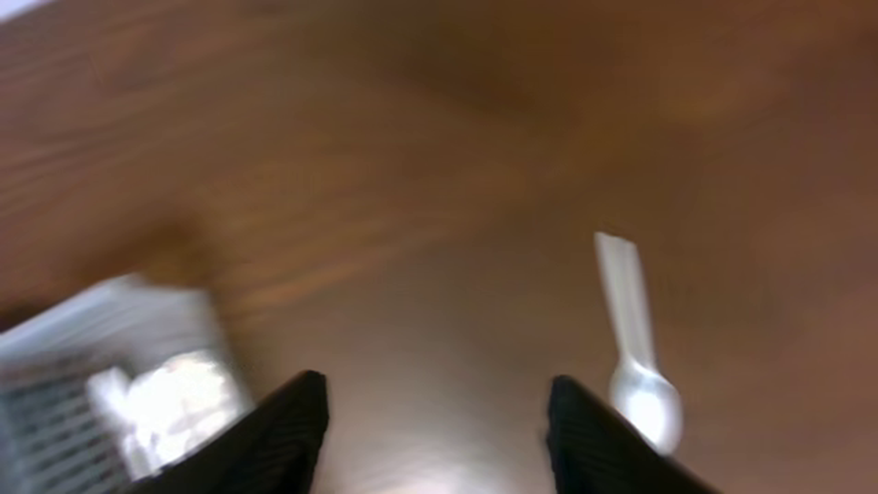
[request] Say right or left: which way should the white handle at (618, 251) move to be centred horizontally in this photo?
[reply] left
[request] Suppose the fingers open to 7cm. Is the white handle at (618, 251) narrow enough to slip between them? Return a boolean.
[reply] true
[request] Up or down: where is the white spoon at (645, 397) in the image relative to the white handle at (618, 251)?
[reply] down
